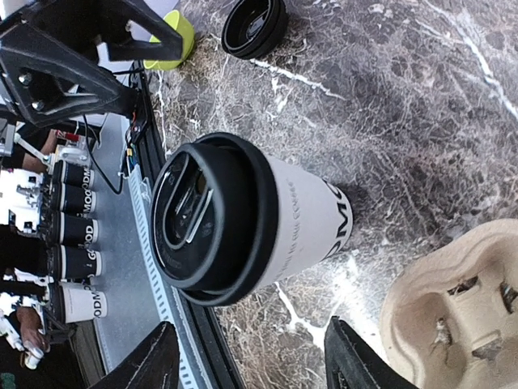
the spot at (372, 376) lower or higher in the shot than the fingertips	Lower.
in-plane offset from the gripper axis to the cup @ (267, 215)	1 cm right and 3 cm up.
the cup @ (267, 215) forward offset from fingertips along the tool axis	3 cm.
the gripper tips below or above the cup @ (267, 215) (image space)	Below.
